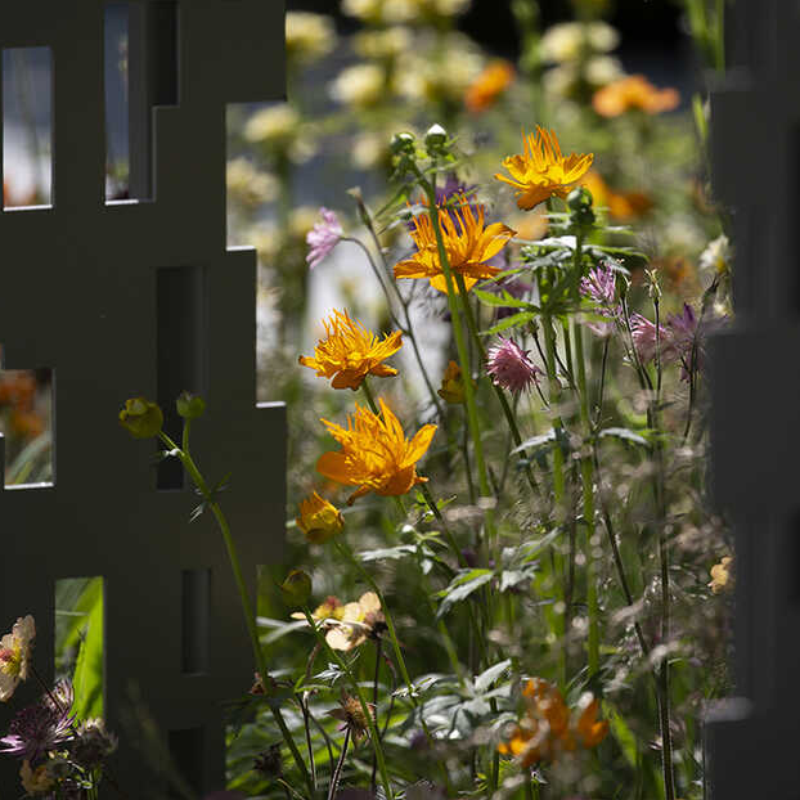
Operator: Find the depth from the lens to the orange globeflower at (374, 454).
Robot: 1.16 m
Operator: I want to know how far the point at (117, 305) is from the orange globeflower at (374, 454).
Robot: 0.17 m
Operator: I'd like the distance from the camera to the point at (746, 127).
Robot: 0.97 m
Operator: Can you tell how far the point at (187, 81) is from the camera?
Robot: 1.26 m
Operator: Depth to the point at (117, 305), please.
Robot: 1.26 m
